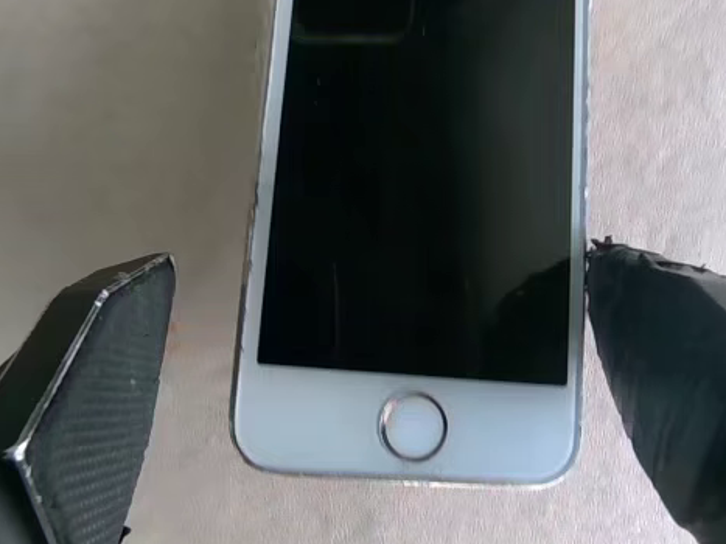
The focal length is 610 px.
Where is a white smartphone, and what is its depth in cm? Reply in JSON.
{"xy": [414, 308], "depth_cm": 9.6}
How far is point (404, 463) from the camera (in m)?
0.090
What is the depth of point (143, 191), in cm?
10.8
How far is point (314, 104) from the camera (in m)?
0.092
